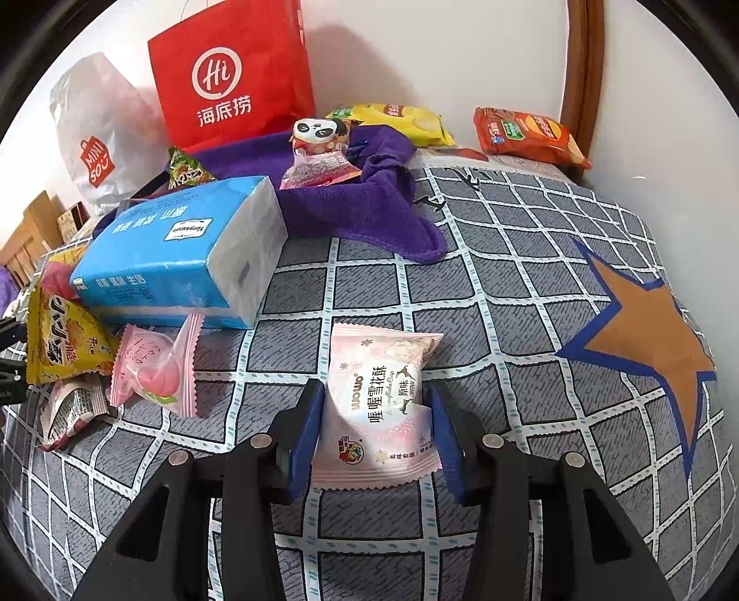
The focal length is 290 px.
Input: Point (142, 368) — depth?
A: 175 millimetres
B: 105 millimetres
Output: B
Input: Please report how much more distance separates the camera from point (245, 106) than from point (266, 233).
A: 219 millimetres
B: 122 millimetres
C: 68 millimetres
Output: B
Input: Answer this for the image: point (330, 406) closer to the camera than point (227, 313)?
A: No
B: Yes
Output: B
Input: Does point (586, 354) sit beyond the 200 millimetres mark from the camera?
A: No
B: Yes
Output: A
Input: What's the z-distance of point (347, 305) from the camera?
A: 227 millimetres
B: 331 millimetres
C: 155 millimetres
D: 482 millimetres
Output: C
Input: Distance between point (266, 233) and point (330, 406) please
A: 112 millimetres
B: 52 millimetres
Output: A
